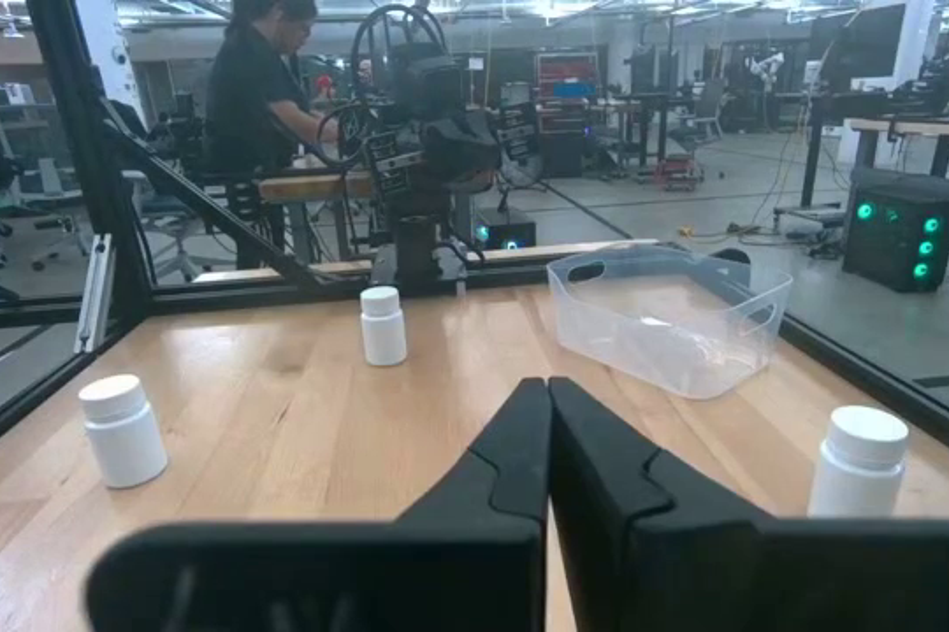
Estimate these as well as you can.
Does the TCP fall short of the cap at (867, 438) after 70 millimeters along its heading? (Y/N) Y
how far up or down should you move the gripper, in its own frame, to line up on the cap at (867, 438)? 106 millimeters down
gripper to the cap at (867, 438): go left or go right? Right
